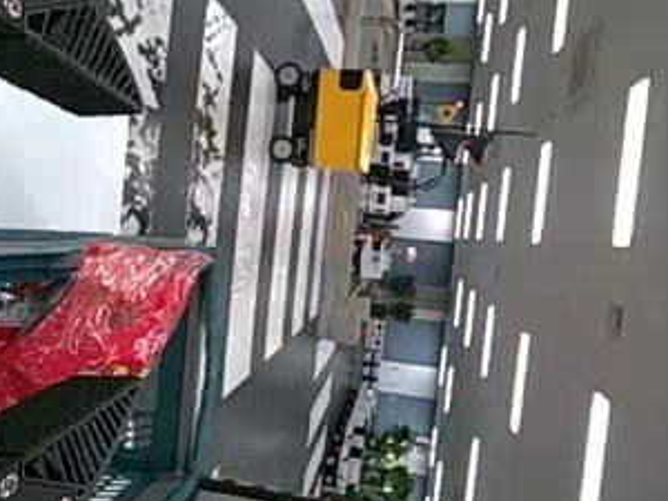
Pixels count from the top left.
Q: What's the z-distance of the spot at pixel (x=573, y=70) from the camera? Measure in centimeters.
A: 530.0 cm.
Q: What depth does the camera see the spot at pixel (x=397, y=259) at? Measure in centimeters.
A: 1434.2 cm.
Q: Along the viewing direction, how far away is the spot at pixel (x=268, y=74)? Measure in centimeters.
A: 332.1 cm.
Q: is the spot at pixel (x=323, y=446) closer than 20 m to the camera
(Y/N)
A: Y.
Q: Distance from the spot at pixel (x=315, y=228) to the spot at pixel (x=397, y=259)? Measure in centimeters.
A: 908.0 cm.
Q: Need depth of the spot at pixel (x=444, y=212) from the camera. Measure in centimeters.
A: 1410.4 cm.
